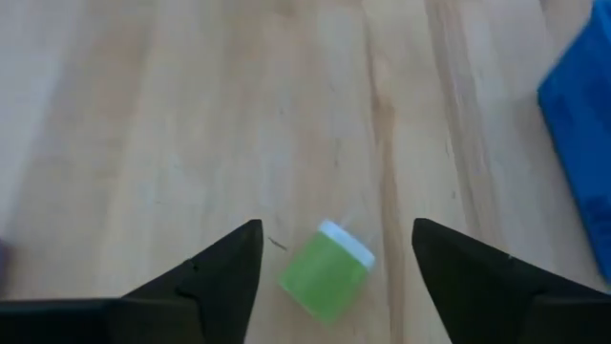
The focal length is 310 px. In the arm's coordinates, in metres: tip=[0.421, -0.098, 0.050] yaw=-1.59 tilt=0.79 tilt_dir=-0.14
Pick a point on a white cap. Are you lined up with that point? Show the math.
White cap: at (347, 244)
Spot straight below the gripper: (326, 242)
Offset right in the picture ~ 0.010 m
Offset up in the picture ~ -0.001 m
Picture right, in the arm's axes = (cos(yaw), sin(yaw)) = (cos(-1.59), sin(-1.59)) = (-0.019, -1.000)
Picture up, in the arm's axes = (-sin(yaw), cos(yaw)) = (1.000, -0.019)
Move = offset right * picture right + offset up * picture up = 0.010 * (-0.019, -1.000) + (-0.001) * (1.000, -0.019) = (-0.001, -0.010) m
Target = tip + move = (0.421, -0.098) + (-0.001, -0.010) = (0.420, -0.108) m
Length of the move = sqrt((-0.001)**2 + (-0.010)**2) = 0.010 m
Lined up (within 0.02 m)? 0.010 < 0.02, so yes
